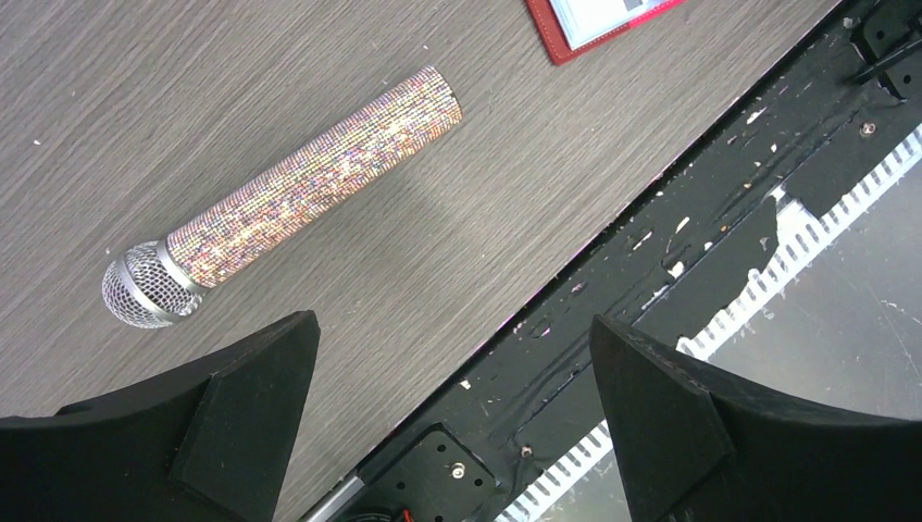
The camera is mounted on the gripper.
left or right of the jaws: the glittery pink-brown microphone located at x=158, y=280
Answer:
left
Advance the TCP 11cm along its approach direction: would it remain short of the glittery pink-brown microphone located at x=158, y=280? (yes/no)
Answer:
no
